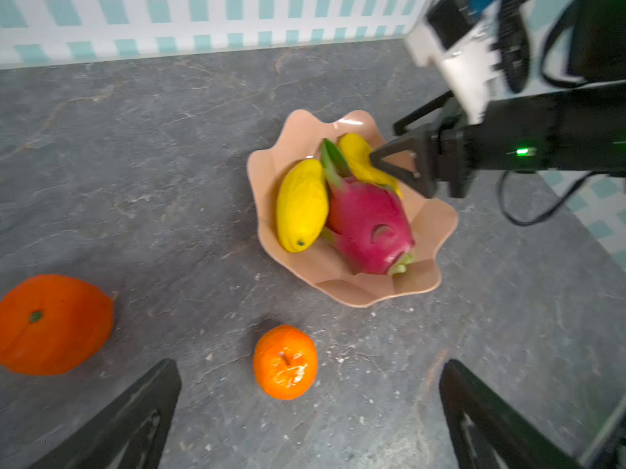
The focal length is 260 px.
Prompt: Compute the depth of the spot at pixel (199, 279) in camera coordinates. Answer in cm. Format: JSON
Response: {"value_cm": 28.8}

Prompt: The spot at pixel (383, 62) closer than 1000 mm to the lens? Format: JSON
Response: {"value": true}

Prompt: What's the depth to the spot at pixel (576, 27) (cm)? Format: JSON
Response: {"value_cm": 16.7}

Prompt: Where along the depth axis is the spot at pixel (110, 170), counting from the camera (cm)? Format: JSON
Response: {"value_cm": 31.1}

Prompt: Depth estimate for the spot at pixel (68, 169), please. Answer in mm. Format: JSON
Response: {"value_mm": 299}

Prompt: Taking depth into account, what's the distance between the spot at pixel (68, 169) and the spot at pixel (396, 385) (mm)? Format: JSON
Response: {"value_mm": 442}

